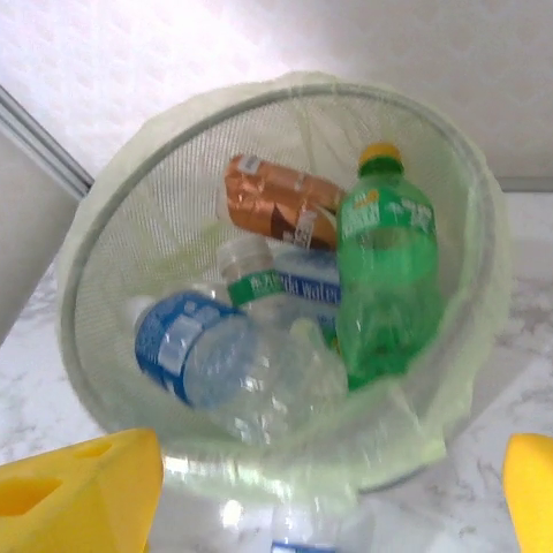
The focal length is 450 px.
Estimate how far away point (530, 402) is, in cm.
44.0
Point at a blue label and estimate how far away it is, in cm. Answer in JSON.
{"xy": [190, 351], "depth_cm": 24.8}
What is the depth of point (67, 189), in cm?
84.4
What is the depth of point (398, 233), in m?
0.25
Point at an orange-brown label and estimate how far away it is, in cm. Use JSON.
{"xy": [279, 199], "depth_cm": 32.4}
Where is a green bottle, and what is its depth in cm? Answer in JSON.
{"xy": [387, 282], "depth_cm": 24.1}
